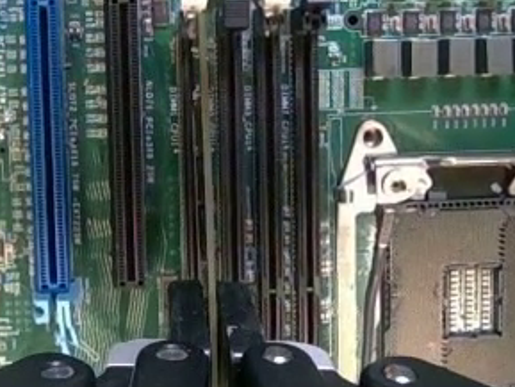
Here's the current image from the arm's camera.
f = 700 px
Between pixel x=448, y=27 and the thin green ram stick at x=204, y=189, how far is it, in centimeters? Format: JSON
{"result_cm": 8.1}
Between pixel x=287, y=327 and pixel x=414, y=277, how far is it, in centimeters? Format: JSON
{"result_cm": 3.8}
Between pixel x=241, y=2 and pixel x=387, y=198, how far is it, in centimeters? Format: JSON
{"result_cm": 6.9}
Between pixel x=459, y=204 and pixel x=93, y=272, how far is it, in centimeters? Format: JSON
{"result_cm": 10.4}
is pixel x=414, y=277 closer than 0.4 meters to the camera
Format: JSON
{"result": true}
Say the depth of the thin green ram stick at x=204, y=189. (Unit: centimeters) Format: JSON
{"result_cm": 19.3}
